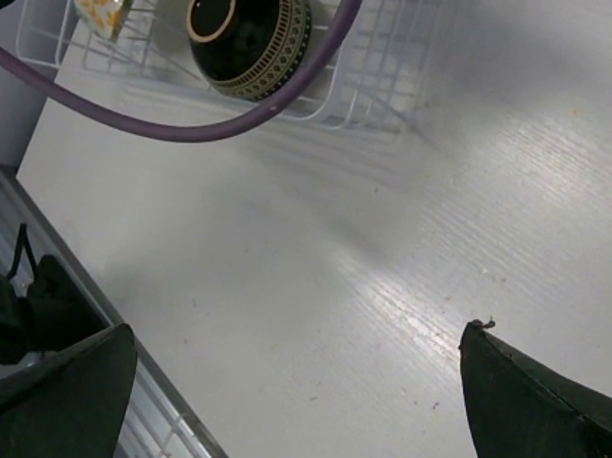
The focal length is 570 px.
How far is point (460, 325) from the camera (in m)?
0.409
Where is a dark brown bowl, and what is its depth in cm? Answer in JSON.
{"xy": [248, 12], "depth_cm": 43.4}
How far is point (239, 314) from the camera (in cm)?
53.2
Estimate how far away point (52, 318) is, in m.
0.621
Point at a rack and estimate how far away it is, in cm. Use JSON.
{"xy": [366, 90], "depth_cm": 46.5}
